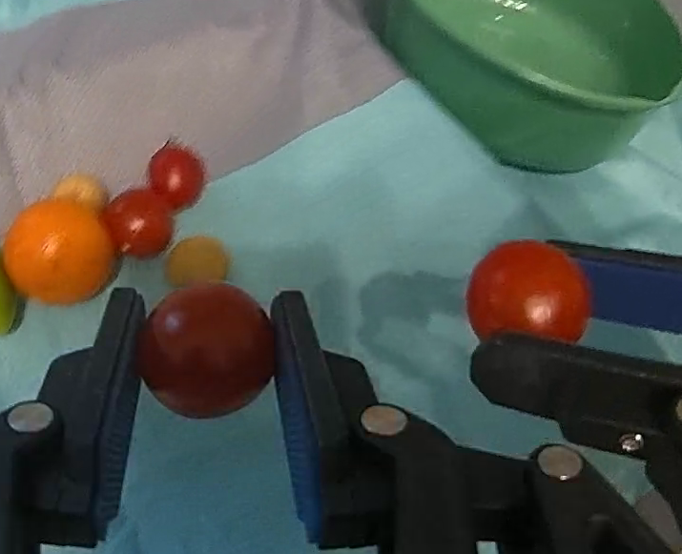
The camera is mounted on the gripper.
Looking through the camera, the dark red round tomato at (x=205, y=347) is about 4.1 in away.
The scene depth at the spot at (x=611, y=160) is 13.2 in.
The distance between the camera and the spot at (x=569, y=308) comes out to 4.8 in.
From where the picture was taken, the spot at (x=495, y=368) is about 4.6 in away.
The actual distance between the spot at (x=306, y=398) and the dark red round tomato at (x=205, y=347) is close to 1.0 in.
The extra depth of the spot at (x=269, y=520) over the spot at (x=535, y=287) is 3.0 in.
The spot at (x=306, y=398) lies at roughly 3.5 in from the camera.
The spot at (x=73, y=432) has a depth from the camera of 3.0 in.
